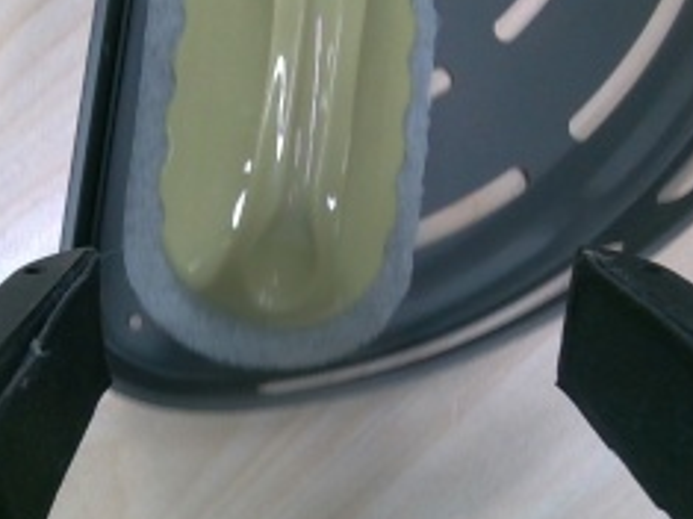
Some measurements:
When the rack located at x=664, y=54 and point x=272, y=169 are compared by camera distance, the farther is the rack located at x=664, y=54.
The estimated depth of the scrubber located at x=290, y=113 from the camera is 144 millimetres.
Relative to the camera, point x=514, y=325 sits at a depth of 211 millimetres.
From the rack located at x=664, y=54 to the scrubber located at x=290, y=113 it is 149 millimetres.
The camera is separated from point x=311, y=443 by 195 millimetres.
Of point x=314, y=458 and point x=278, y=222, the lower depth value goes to point x=278, y=222.
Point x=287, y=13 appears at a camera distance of 145 millimetres.
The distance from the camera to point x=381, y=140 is 159 millimetres.
